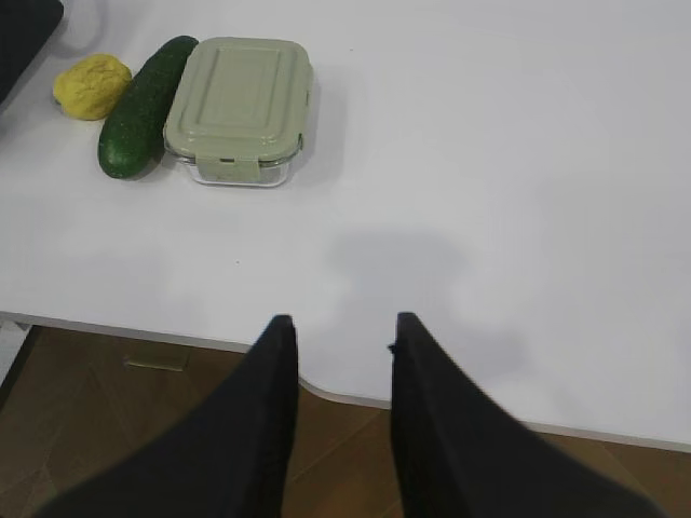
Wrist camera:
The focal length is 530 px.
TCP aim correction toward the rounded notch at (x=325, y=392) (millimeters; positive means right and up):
-9, -169
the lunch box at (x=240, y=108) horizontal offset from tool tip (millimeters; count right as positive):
-75
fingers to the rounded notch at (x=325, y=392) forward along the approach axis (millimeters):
184
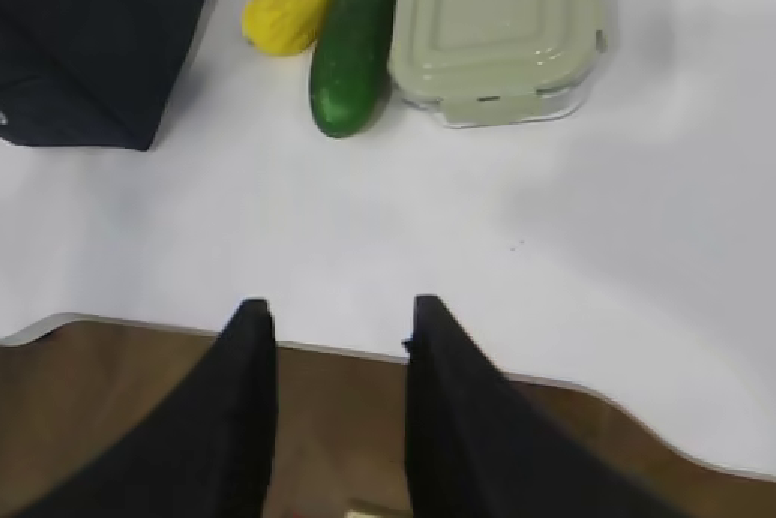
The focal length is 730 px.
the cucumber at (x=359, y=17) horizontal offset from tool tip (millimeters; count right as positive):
19
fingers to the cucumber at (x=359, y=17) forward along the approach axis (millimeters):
334
